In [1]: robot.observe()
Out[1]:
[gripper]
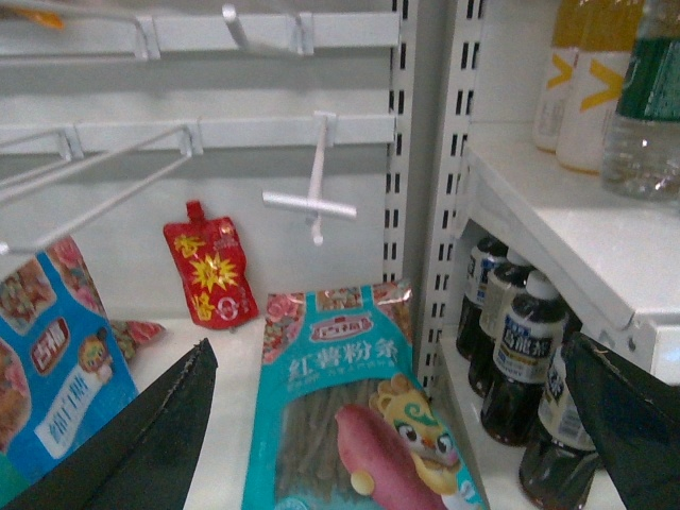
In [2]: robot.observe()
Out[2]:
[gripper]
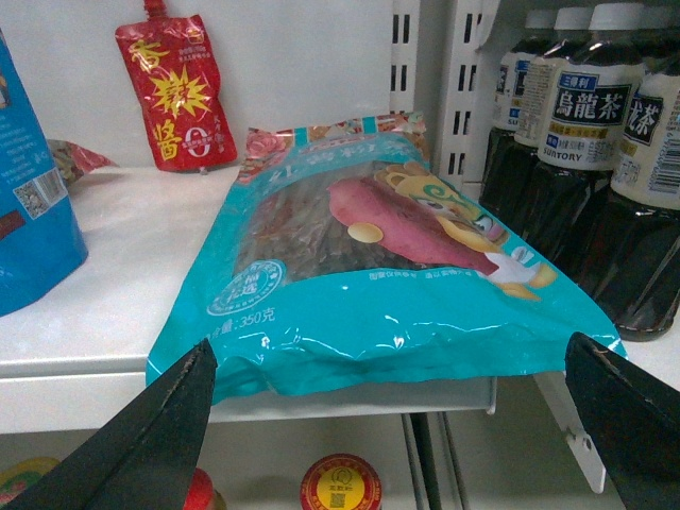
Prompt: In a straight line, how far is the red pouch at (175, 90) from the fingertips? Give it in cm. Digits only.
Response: 44.4

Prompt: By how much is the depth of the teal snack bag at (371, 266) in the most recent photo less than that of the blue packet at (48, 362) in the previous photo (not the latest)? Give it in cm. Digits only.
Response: 9.0

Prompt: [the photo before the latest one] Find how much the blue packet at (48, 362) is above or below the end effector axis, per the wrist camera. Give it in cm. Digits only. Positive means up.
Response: -14.3

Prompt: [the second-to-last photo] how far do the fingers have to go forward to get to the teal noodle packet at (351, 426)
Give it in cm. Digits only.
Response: 18.2

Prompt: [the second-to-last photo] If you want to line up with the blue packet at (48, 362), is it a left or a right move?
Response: left

